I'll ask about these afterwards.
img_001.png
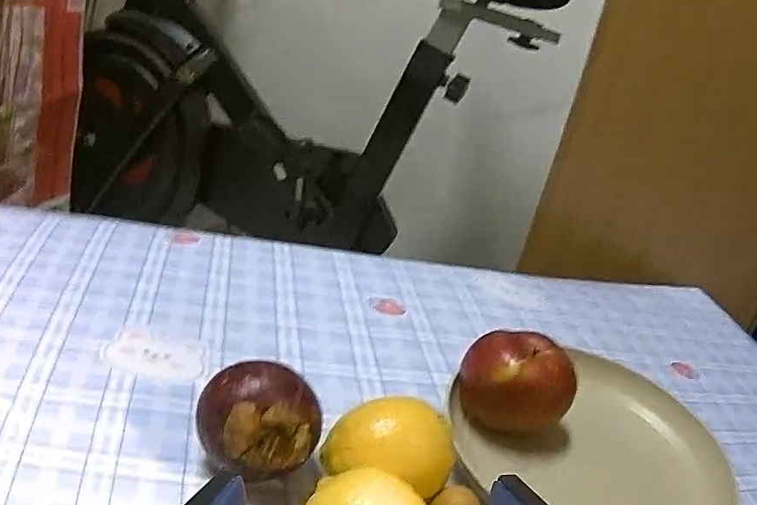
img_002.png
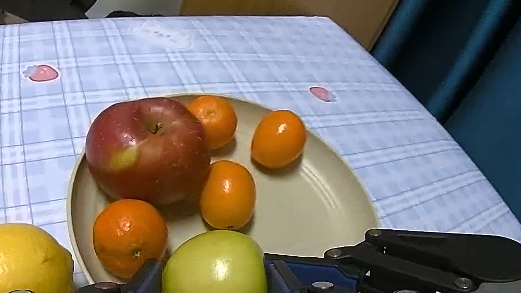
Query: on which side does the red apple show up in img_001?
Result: right
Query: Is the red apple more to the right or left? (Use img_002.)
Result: left
